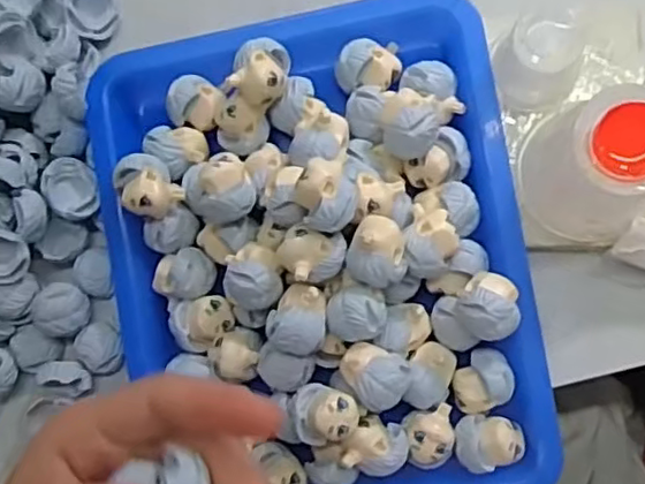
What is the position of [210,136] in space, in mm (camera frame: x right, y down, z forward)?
(-50, -47, 322)

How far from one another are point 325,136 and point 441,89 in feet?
0.17

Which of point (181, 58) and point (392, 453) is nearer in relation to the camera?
point (392, 453)

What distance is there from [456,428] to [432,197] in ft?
0.32

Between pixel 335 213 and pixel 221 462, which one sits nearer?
pixel 221 462

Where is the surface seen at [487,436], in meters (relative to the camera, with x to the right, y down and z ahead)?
(0.067, 0.079, 0.287)

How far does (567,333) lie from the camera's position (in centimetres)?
31.0

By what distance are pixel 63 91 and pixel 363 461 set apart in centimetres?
20.0

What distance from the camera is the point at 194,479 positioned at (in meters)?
0.19

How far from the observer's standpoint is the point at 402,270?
0.28m

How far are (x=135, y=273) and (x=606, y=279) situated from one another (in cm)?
20.5

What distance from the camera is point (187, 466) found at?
194 mm

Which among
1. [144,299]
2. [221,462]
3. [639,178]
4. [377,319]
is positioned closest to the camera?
[221,462]

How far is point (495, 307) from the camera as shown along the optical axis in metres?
0.27

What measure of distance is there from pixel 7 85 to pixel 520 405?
253 mm

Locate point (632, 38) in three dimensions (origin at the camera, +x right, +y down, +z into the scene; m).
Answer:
(0.133, -0.087, 0.309)

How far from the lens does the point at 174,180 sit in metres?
0.31

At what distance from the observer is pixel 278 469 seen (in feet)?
0.97

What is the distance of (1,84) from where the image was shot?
0.30 m

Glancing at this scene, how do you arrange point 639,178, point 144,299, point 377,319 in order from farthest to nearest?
1. point 144,299
2. point 377,319
3. point 639,178

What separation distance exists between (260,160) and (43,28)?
118 mm

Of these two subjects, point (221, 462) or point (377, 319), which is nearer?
point (221, 462)

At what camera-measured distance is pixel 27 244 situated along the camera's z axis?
311 mm
